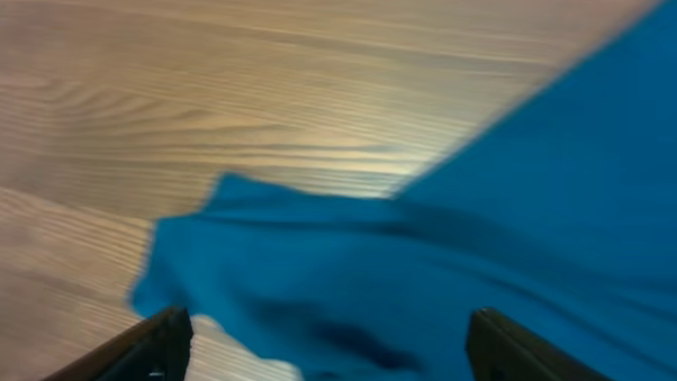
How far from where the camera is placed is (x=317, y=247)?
0.317 meters

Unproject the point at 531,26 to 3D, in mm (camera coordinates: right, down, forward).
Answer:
(174, -148, 332)

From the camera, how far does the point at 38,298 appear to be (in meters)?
0.340

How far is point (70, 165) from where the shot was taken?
359mm

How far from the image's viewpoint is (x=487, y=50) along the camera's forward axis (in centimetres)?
33.2

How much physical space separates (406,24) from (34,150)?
1.305 feet

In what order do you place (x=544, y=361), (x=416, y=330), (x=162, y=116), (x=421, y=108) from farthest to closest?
(x=162, y=116), (x=421, y=108), (x=416, y=330), (x=544, y=361)

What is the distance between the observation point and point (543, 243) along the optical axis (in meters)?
0.299

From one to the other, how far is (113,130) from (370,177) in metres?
0.263

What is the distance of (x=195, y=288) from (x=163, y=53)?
0.240m

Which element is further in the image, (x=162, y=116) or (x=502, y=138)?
(x=162, y=116)

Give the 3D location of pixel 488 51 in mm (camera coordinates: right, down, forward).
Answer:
(136, -126, 332)

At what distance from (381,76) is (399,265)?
0.564 ft

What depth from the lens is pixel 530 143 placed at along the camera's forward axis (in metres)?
0.314

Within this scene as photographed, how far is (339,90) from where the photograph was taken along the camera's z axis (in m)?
0.342

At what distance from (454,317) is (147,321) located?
0.268 metres

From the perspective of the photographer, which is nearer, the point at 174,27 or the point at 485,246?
the point at 485,246

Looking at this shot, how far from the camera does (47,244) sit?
0.348m

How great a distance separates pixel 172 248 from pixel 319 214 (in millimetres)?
140

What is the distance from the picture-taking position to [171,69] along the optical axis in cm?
36.5

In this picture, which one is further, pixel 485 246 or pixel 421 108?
pixel 421 108

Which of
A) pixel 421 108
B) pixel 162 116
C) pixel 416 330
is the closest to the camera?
pixel 416 330

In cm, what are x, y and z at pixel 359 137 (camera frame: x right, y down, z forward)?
(1.9, -4.8, 33.2)
